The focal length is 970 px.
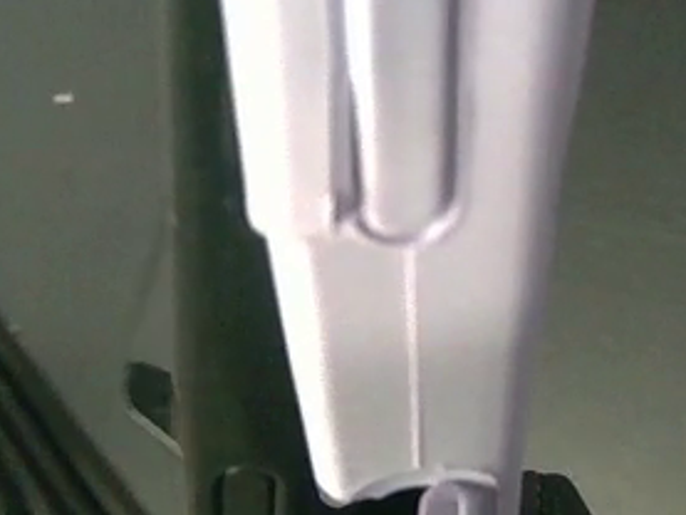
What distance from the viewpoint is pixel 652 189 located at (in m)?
0.248

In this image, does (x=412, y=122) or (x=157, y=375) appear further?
(x=157, y=375)

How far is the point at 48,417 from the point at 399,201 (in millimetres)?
420

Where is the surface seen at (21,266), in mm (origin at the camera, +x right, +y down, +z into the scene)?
(-153, 3, 482)

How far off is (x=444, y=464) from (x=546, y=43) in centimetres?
3.4

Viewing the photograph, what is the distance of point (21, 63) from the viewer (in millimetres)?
508

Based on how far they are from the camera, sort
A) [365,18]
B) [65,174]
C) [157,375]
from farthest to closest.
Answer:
[65,174] > [157,375] > [365,18]

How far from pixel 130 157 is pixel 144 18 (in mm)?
62

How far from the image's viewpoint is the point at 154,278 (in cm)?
40.1

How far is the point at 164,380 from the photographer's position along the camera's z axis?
0.376m

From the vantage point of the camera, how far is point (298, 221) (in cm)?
6.2

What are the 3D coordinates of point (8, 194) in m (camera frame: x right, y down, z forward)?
(-0.165, -0.032, 0.499)

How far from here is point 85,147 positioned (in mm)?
454

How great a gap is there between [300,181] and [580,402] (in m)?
0.213

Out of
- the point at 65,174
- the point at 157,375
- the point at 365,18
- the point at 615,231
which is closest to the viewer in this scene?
the point at 365,18

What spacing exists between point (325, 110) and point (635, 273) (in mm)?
208

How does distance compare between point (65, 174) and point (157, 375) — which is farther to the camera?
point (65, 174)

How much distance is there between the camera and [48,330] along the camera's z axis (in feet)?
1.502

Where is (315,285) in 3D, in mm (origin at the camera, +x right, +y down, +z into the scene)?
(-2, 2, 65)

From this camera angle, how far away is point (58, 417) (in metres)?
0.444

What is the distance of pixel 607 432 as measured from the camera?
251 millimetres

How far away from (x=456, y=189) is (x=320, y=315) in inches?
0.52

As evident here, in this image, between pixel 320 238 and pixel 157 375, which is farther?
pixel 157 375
